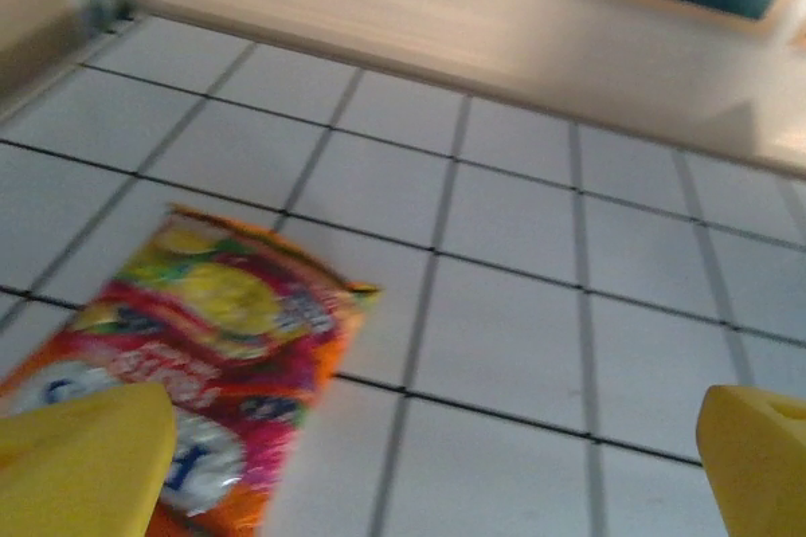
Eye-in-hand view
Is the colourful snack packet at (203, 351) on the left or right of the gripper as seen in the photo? left
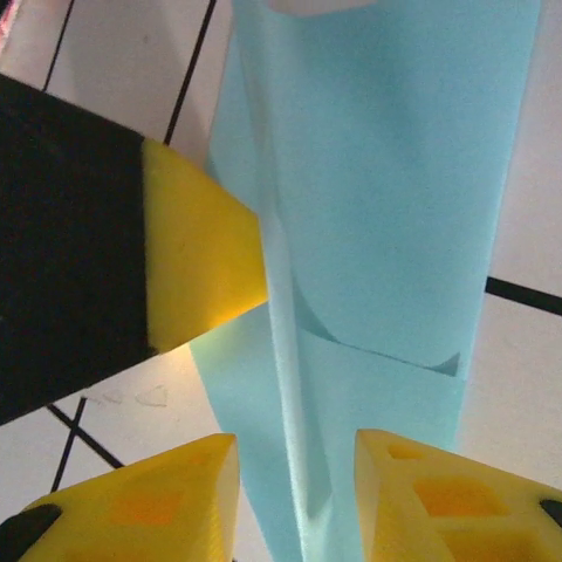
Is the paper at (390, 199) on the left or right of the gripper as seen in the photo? right
